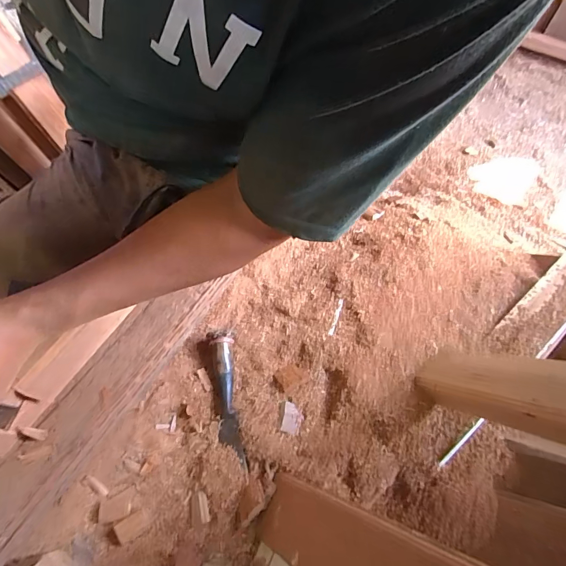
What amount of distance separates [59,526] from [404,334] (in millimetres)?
639

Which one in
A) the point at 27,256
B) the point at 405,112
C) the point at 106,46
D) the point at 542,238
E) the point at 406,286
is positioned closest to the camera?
the point at 405,112

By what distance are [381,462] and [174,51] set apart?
0.64m

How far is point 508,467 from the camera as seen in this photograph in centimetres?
58.7

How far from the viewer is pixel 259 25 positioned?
0.17 m

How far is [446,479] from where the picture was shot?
60.0 cm

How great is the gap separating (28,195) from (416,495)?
2.202ft

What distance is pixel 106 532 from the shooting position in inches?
22.04

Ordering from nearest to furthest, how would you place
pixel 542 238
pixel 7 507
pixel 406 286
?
1. pixel 7 507
2. pixel 406 286
3. pixel 542 238

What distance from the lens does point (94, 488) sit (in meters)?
0.58

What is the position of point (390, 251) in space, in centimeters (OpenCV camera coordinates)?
(23.3, -6.9, 83.9)

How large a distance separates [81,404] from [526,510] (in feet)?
2.07

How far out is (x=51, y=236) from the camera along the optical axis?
1.356 feet

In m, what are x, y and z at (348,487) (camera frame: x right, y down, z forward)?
(0.105, 0.325, 0.615)

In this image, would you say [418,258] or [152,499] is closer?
[152,499]

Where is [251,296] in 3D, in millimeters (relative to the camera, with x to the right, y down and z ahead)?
(-63, 27, 775)

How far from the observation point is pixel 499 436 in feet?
2.08

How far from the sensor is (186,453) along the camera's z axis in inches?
24.79

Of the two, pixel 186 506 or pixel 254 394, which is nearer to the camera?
pixel 186 506

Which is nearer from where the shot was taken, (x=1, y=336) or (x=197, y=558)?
(x=1, y=336)

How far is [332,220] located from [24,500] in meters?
0.52

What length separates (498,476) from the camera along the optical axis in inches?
22.92

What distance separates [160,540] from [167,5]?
2.125 ft
